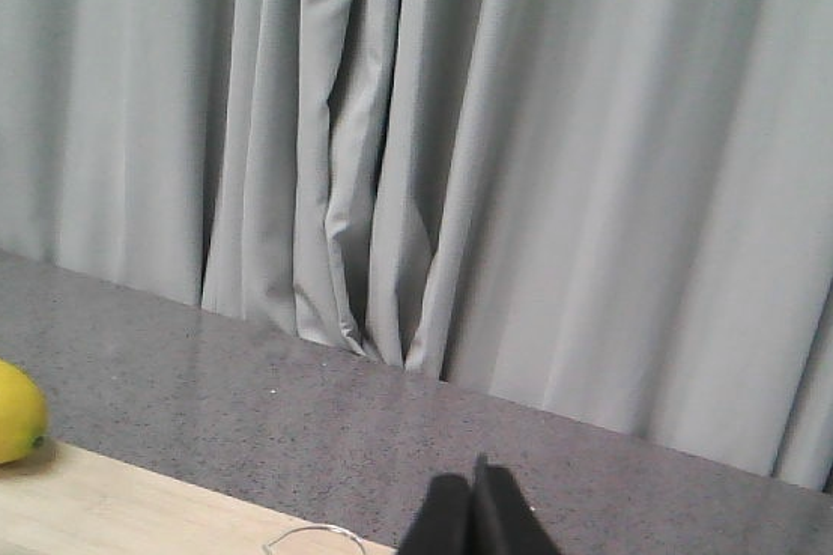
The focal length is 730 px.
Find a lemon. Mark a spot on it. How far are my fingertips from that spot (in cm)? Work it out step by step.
Where the fingertips would meet: at (481, 524), depth: about 11.7 cm
Lemon: at (18, 408), depth: about 45.2 cm
Ahead = object depth - fingertip depth = 45.2 - 11.7 = 33.5 cm
Right of the fingertips: about -28.0 cm
Down from the fingertips: about 1.9 cm
Distance = sqrt(ahead^2 + right^2 + down^2) = sqrt(33.5^2 + (-28.0)^2 + 1.9^2) = 43.7 cm
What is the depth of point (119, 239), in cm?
84.4
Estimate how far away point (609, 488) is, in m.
0.64
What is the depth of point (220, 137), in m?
0.80
